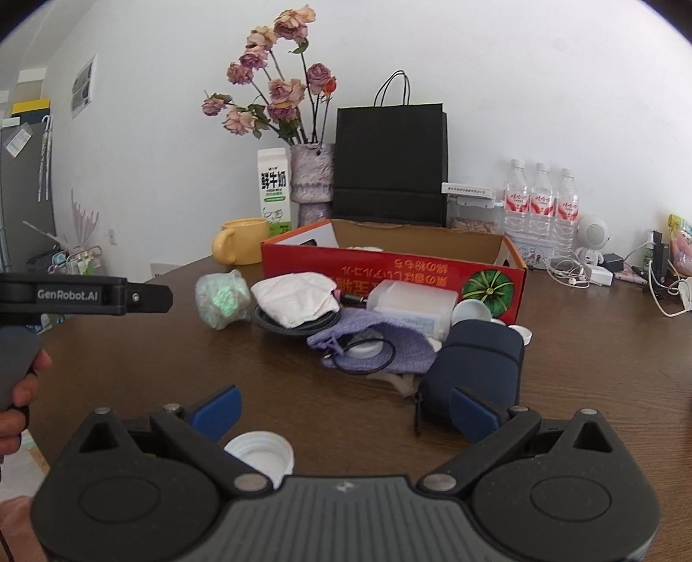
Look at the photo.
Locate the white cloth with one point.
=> (299, 298)
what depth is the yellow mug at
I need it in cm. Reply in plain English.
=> The depth is 56.4 centimetres.
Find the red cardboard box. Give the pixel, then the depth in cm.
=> (389, 268), 35.8 centimetres
